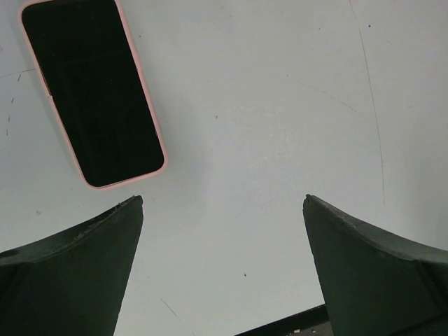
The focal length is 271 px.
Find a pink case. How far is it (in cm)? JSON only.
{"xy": [95, 91], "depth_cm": 21.8}
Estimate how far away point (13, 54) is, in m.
0.213
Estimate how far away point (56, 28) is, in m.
0.206
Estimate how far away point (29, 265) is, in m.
0.062
